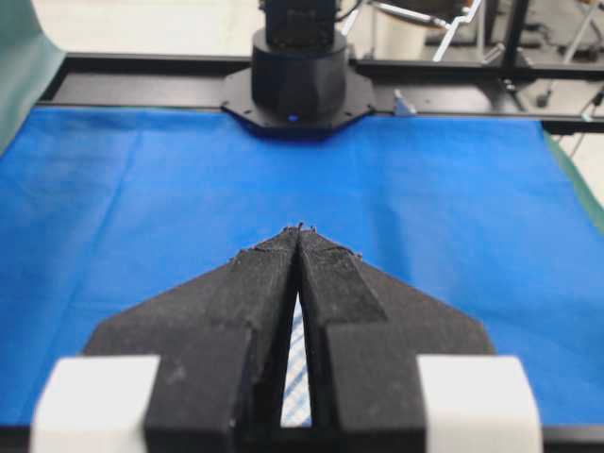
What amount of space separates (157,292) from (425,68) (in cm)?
100.6

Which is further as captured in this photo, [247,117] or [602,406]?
[247,117]

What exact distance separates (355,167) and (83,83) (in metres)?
0.493

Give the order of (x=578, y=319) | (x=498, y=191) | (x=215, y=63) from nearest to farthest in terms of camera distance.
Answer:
(x=578, y=319), (x=498, y=191), (x=215, y=63)

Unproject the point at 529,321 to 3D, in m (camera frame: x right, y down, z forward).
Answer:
(0.037, 0.016, 0.094)

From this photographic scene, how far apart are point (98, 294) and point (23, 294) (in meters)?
0.505

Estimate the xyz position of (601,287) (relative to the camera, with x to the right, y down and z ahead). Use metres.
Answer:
(0.300, 0.064, 0.578)

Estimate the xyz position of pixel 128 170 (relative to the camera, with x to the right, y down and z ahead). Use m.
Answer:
(-0.204, -0.065, 0.755)

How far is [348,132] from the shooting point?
0.855m

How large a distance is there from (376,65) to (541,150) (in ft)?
1.128

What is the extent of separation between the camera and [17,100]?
0.869 m

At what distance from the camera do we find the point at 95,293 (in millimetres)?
109

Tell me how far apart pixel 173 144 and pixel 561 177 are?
1.663 ft

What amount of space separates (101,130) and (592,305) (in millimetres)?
656

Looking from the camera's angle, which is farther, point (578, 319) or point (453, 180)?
point (453, 180)

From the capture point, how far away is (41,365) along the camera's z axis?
0.090 metres

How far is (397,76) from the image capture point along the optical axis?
104.5 centimetres

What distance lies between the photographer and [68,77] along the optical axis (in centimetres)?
99.5

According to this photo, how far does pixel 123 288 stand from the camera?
112 mm

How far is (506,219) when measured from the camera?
676 mm

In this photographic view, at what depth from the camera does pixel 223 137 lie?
83.7cm

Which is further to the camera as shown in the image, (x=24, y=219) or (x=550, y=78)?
(x=550, y=78)

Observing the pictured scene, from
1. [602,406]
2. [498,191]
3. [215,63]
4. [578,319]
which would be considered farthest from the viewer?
[215,63]
